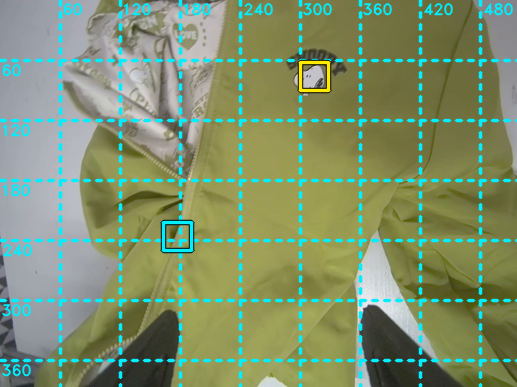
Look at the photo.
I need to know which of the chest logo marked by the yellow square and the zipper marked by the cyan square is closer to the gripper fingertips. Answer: The zipper
